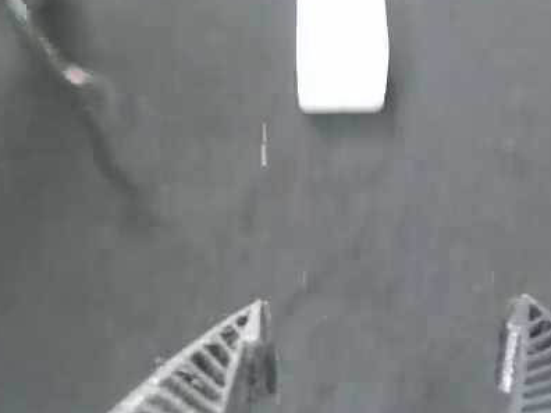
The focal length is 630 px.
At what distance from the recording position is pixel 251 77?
229mm

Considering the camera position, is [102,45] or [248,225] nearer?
[248,225]

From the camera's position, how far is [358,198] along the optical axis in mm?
203

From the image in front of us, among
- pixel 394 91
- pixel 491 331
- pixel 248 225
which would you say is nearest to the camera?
pixel 491 331

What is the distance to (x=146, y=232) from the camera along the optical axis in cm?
20.2

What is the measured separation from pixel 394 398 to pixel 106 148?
0.12 m

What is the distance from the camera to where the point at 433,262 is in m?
0.19

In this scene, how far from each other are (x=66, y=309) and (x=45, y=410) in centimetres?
2.9

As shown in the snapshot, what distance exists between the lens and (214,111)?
0.22 meters

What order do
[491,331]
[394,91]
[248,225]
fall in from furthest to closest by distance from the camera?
[394,91] → [248,225] → [491,331]

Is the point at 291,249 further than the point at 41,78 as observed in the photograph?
No

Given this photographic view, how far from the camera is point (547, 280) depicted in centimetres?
18.5

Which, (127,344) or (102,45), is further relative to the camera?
(102,45)

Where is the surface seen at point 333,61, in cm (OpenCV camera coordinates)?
(1.9, -4.7, 20.8)

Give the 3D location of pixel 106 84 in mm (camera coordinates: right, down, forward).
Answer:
(-59, -43, 231)

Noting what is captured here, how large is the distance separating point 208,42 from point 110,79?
37 millimetres

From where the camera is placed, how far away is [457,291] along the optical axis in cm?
18.6

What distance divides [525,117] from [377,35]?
0.06 m

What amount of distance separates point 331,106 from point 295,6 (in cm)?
5.0

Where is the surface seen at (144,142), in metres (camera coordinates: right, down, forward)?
(-0.044, -0.021, 0.218)

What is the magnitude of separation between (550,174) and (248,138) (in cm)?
10.1

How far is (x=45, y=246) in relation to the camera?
0.20 meters

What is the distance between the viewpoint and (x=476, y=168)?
8.07 inches
